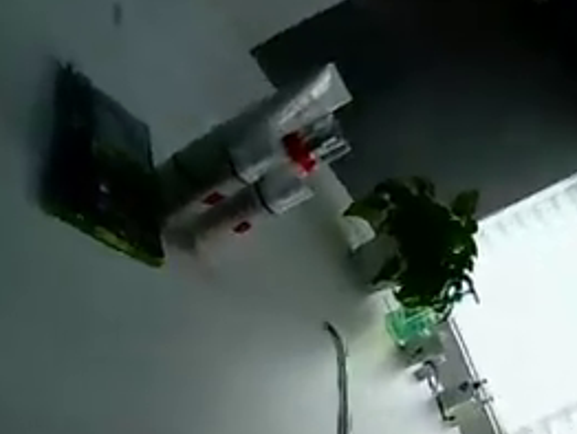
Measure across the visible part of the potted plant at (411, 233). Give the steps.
Physical span ≈ 37.2 cm
Edge pixels: (411, 179), (411, 309)
Span in the image = 309 − 179 = 130 px
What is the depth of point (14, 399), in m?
0.17
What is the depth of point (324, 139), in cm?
40.3
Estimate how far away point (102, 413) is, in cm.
21.5
